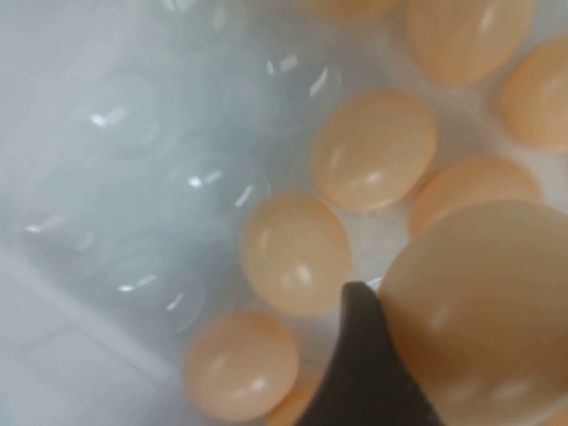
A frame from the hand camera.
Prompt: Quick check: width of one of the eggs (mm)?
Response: 47 mm

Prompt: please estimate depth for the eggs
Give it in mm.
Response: 210 mm

